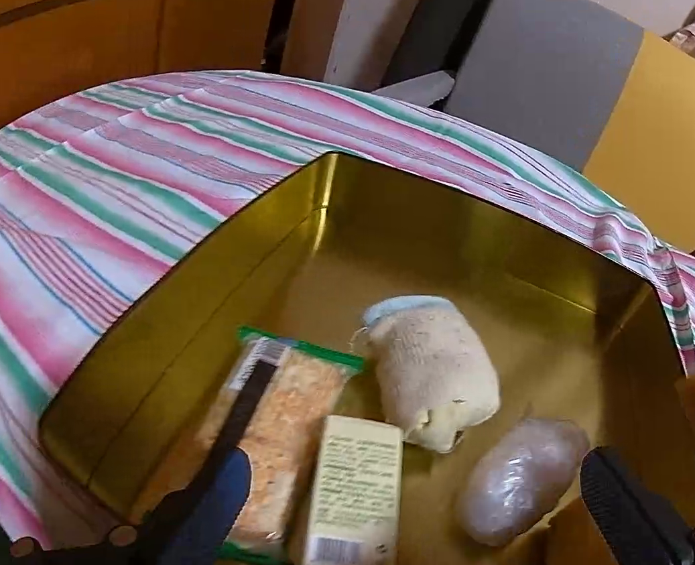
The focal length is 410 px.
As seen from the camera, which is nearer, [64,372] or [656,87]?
[64,372]

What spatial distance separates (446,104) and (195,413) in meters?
0.967

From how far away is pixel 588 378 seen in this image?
235mm

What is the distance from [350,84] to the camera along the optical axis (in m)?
1.328

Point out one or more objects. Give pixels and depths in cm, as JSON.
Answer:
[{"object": "cream knitted sock", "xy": [433, 372], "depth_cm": 16.6}, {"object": "pale yellow box", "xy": [353, 503], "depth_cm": 12.4}, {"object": "cracker pack", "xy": [289, 416], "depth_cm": 15.8}, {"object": "gold tin", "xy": [162, 289], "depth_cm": 17.1}]

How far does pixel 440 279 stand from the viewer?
11.26 inches

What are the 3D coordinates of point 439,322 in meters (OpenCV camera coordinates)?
(0.043, 0.018, 0.188)

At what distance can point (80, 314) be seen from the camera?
207 millimetres

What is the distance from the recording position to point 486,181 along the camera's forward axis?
1.414 feet

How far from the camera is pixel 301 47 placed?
109.2 cm

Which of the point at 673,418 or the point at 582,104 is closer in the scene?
the point at 673,418

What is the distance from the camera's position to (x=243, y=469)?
10.0 centimetres

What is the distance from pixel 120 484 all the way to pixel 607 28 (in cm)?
114.4

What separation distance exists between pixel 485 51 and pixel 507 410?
3.085ft

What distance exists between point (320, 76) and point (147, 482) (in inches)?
55.35

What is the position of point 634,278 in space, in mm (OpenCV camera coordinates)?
(215, -9, 257)

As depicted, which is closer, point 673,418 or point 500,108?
point 673,418

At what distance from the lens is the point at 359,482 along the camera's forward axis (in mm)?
130
